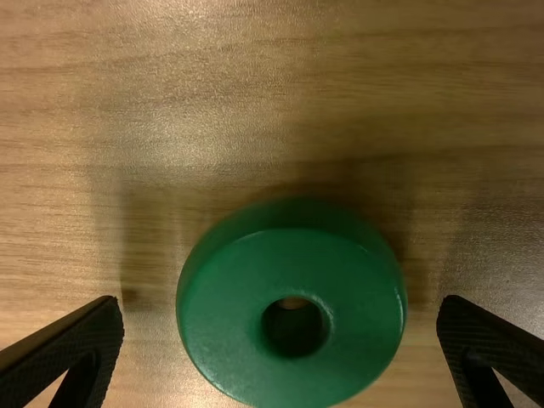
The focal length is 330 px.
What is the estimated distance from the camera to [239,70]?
0.255 feet

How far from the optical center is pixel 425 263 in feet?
0.308

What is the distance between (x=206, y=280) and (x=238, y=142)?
0.034 metres

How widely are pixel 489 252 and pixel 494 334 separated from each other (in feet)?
0.111

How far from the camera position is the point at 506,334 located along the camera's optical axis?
6.5cm

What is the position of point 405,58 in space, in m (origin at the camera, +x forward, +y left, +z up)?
(0.077, -0.030, 0.034)

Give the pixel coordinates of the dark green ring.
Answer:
(256, 341)

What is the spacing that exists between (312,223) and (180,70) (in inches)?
1.85

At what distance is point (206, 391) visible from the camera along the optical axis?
0.110 m

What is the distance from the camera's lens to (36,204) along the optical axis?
8.9 cm

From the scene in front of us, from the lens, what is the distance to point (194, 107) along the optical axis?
0.265 ft

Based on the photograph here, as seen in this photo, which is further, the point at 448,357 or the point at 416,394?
the point at 416,394

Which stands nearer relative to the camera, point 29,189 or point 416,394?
point 29,189

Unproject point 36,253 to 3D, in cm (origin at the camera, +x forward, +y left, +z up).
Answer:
(9.4, 6.8, -1.5)

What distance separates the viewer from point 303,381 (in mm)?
83

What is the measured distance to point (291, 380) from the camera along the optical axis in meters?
0.083

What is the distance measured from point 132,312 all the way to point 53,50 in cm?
7.3
